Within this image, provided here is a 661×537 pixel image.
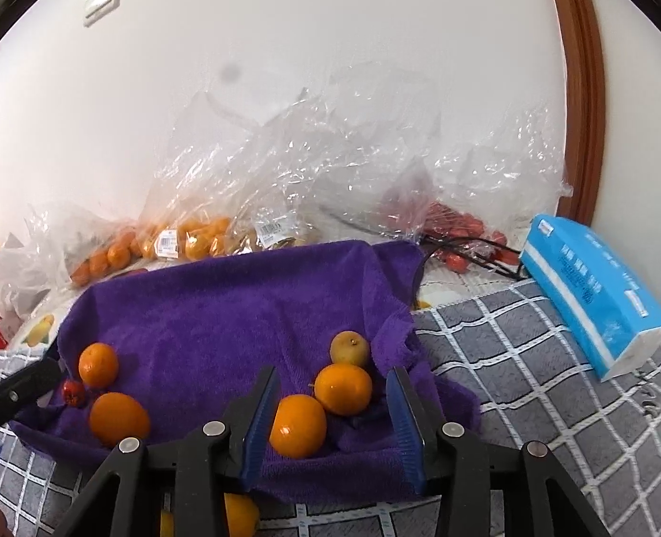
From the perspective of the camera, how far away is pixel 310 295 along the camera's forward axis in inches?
10.24

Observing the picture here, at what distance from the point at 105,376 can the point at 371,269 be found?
241 millimetres

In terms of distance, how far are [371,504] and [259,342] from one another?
0.475 feet

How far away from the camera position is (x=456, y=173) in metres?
0.351

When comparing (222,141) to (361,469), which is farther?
(222,141)

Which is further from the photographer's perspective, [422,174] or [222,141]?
[222,141]

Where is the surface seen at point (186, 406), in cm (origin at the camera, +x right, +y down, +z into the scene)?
(-10.1, 9.3, 16.7)

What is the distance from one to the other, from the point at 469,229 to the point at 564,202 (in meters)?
0.291

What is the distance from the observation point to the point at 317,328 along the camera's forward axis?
8.84 inches

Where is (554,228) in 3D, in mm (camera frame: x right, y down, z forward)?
(199, -42, 204)

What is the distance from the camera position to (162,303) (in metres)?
0.270

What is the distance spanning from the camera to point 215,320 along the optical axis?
24.4 centimetres

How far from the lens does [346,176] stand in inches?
10.75

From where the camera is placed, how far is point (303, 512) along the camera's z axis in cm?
11.0

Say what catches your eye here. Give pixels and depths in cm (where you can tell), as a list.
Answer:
- grey checked cloth (542, 379): 15.1 cm
- small red fruit (73, 392)
- yellowish fruit (349, 347): 17.5 cm
- orange (343, 389): 14.7 cm
- blue tissue pack (593, 294)
- purple towel (214, 318): 24.8 cm

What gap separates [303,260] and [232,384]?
0.437ft

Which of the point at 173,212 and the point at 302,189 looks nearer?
the point at 302,189

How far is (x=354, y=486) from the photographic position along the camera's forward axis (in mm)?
105
